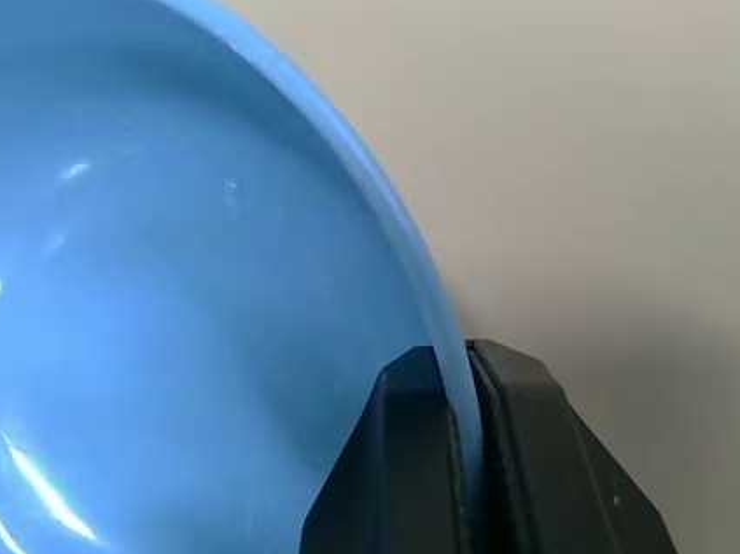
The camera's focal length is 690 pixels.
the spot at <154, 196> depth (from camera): 12.1 cm
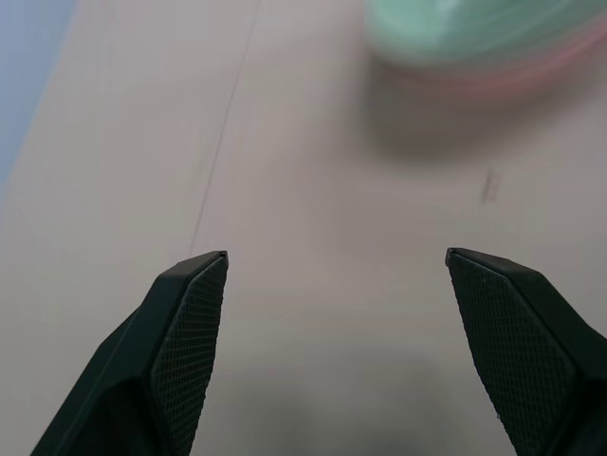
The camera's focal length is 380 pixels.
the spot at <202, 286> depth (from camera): 8.1 cm
